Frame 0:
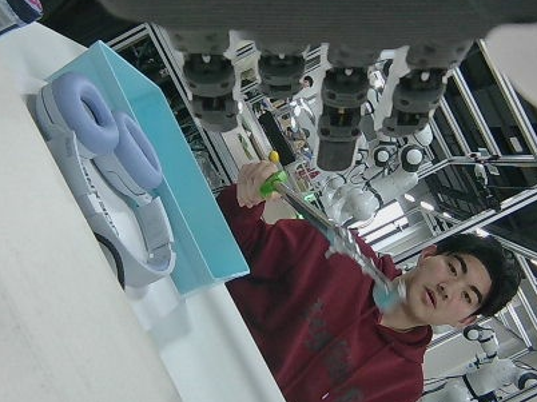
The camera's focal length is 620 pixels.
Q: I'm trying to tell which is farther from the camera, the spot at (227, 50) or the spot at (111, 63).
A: spot at (111, 63)
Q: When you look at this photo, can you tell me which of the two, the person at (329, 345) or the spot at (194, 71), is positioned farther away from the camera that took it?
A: person at (329, 345)
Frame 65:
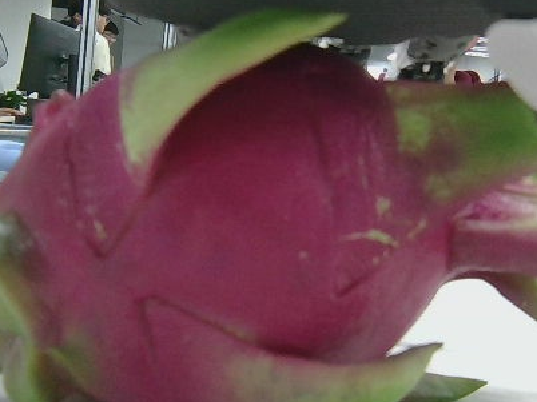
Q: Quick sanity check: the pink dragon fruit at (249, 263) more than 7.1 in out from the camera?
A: no
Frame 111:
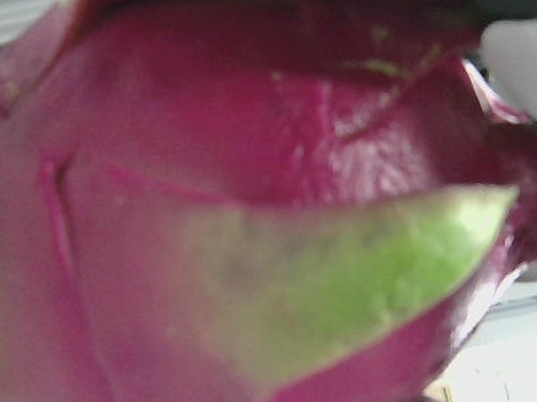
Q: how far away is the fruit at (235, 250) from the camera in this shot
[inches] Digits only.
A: 3.4
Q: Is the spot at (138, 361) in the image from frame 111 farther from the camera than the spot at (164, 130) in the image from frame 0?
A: no
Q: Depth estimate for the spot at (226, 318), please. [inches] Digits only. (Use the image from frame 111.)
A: 3.5
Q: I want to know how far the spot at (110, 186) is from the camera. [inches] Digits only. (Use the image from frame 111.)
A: 3.5
